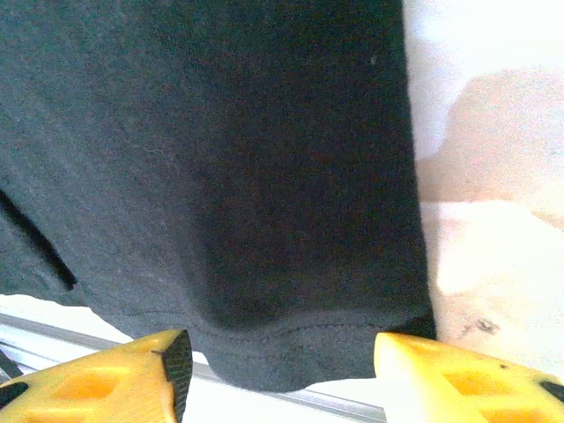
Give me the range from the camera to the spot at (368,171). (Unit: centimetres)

6

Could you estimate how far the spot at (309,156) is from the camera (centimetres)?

7

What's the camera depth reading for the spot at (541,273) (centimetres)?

6

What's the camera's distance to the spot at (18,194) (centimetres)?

12

